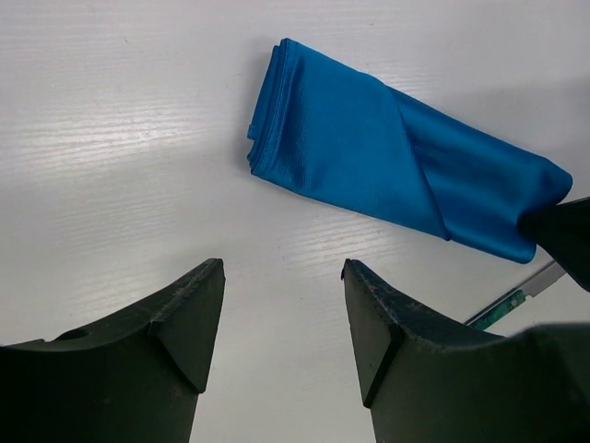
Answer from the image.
need distance the point at (124, 29) to the point at (545, 382)
I need it in centimeters. About 25.3 cm
Is distance camera to the point at (64, 119) smaller than 40 cm? Return a boolean. True
Next, the distance between the point at (246, 33) and the point at (64, 119). I need it in centimeters. About 12.2 cm
Find the depth of the point at (246, 33). I need it in centimeters. About 22.7 cm
how far the point at (45, 126) from the point at (344, 122)
I need it in centimeters. About 18.0 cm
How far back from the lens is the point at (124, 29), in centimeters? About 21.1 cm
What's the range from the camera to the point at (21, 197), in centimeters? About 21.4 cm
I need to know: is the point at (545, 382) over 8 cm from the camera? Return a boolean. False
